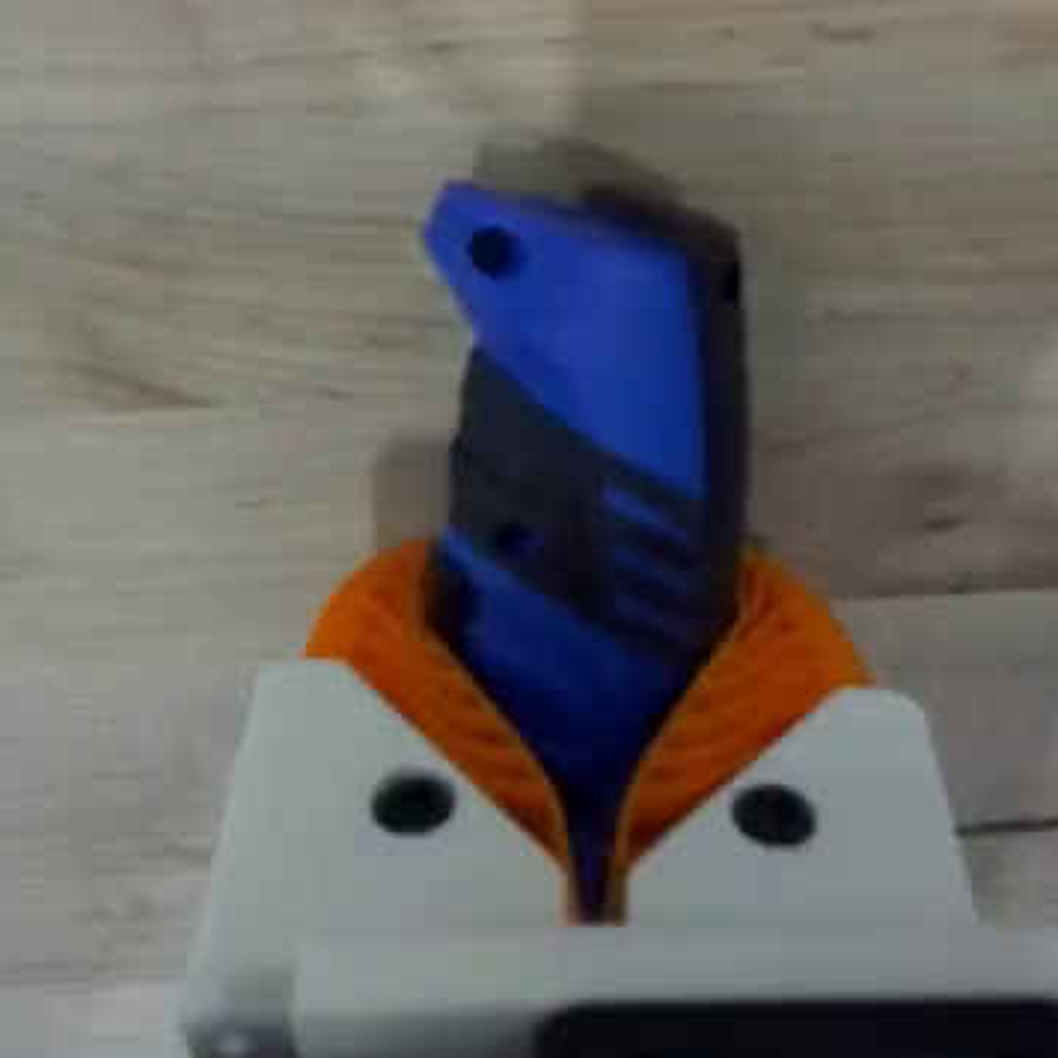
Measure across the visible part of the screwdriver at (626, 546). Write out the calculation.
Real span ≈ 5.2 cm
Edges: (438, 554), (744, 542)
Apparent span = √((744 − 438)² + (554 − 542)²) = 306 px
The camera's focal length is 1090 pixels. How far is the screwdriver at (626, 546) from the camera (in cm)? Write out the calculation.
Depth = focal length × real span ÷ apparent span = 1090 × 5.2 ÷ 306 = 18.5 cm
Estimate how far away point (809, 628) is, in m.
0.172
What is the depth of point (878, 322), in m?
0.193
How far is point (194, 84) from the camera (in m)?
0.173
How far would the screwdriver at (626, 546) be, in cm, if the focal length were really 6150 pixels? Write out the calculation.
Depth = focal length × real span ÷ apparent span = 6150 × 5.2 ÷ 306 = 104.5 cm
